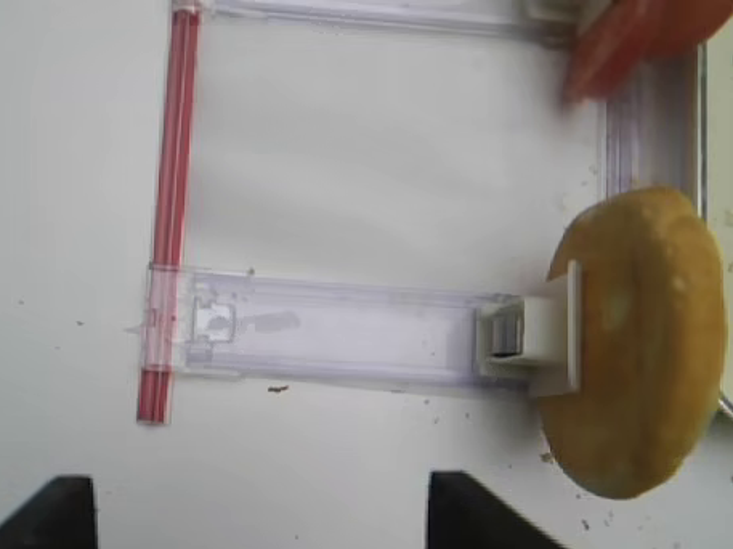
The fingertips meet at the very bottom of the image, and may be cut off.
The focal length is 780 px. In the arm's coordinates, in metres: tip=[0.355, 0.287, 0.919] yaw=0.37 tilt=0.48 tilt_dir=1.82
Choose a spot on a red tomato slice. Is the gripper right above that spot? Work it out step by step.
Red tomato slice: at (613, 44)
Going straight down, the gripper lands at: (229, 474)
Offset right in the image ≈ 0.125 m
Offset up in the image ≈ 0.139 m
Image right, in the arm's axes = (cos(yaw), sin(yaw)) = (cos(0.37), sin(0.37)) = (0.932, 0.362)
Image up, in the arm's axes = (-sin(yaw), cos(yaw)) = (-0.362, 0.932)
Move = offset right × image right + offset up × image up = 0.125 × (0.932, 0.362) + 0.139 × (-0.362, 0.932) = (0.066, 0.175) m
New position = tip + move = (0.355, 0.287) + (0.066, 0.175) = (0.421, 0.462) m
Length of the move = √(0.066² + 0.175²) = 0.187 m
Lined up (within 0.02 m)? 0.187 ≥ 0.02, so no
